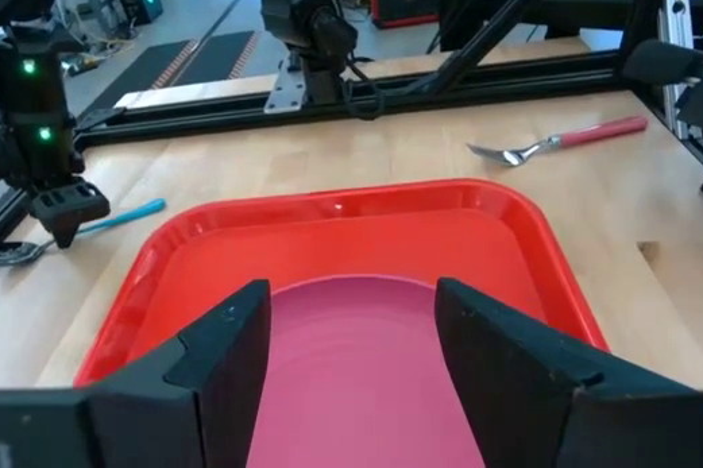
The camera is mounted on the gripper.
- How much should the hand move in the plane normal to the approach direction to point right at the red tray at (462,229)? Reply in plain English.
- Move 118 millimetres right and 75 millimetres down.
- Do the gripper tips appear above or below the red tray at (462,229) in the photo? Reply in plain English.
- The gripper tips appear below the red tray at (462,229) in the photo.
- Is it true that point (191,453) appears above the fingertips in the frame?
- No.
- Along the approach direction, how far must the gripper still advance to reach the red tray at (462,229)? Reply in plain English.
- 262 millimetres along the approach axis.
